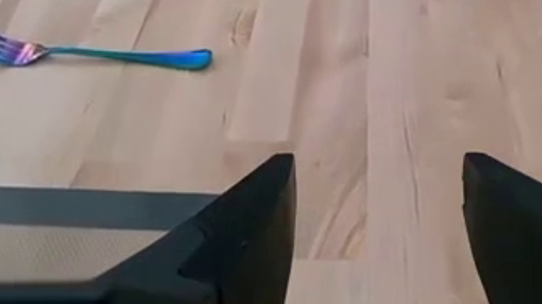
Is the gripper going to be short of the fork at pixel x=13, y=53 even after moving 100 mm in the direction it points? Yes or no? yes
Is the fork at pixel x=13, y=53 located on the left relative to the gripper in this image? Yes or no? yes
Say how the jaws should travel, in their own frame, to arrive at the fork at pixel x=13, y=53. 261 mm to the left, 59 mm down and 299 mm forward
